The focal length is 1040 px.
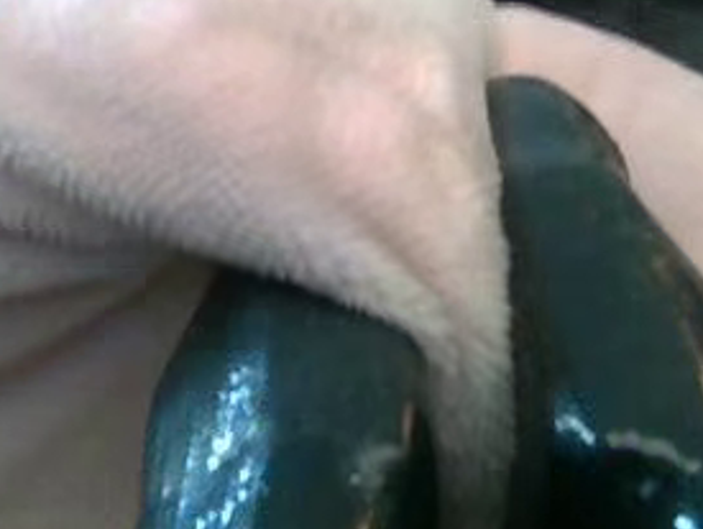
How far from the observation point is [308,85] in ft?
0.211

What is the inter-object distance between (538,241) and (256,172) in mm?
17

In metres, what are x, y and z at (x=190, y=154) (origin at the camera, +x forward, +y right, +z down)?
(0.062, -0.010, -0.007)

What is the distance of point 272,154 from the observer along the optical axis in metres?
0.061

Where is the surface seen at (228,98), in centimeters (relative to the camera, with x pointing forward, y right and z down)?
(6.3, -0.8, -1.0)

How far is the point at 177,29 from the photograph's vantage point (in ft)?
0.215

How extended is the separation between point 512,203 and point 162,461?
27mm

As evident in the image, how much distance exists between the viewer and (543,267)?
6.0 cm

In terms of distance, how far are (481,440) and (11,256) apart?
1.34 inches

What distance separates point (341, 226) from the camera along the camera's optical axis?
0.198ft

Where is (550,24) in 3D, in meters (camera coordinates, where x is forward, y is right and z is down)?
(0.101, 0.020, -0.024)

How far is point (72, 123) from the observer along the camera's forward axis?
2.52 inches

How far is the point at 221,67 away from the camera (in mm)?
64

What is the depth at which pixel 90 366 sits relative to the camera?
0.257 feet

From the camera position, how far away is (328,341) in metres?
0.058
